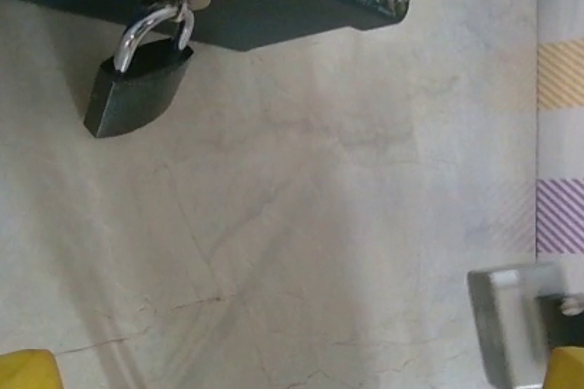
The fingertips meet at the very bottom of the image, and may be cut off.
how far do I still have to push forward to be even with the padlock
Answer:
9.0 centimetres
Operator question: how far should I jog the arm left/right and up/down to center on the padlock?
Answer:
4.7 centimetres to the left, 2.4 centimetres up
